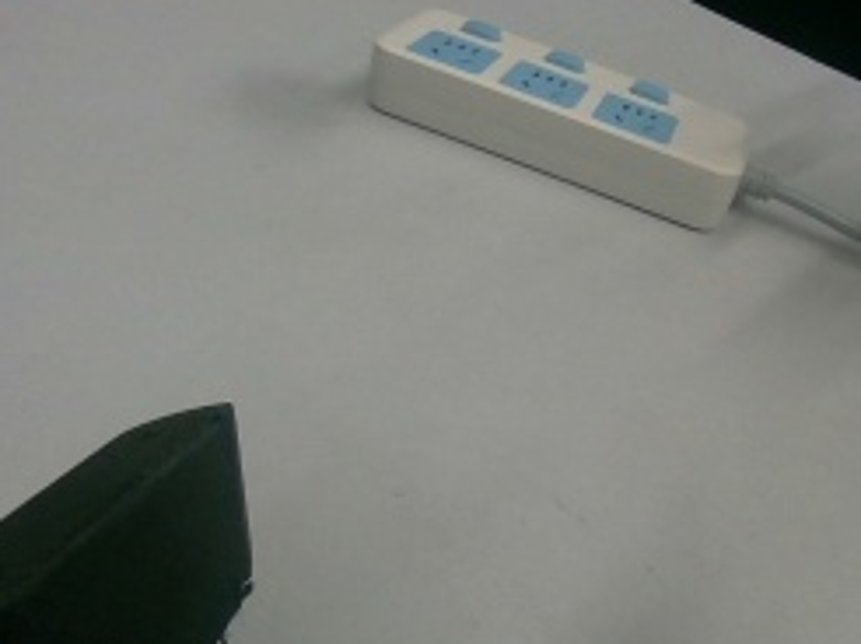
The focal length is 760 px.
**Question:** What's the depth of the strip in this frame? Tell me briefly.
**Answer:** The strip sits 31.2 centimeters from the camera.

